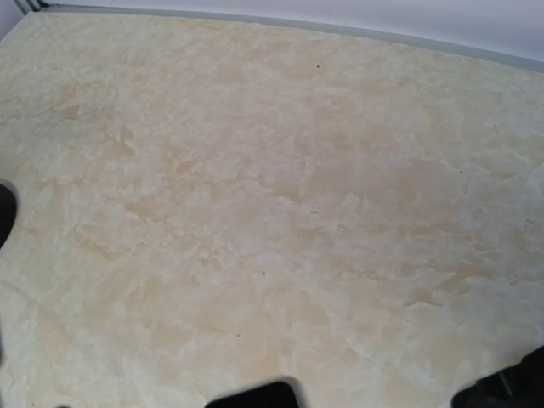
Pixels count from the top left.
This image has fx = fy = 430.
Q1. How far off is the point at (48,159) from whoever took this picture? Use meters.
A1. around 0.481 meters

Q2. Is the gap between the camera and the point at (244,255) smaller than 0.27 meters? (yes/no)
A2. no

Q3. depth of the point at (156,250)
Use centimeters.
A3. around 37.9 centimeters

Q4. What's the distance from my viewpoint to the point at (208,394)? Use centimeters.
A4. around 30.3 centimeters

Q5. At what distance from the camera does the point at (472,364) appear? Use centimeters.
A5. around 27.1 centimeters

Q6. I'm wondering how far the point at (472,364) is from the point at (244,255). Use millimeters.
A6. around 193 millimeters

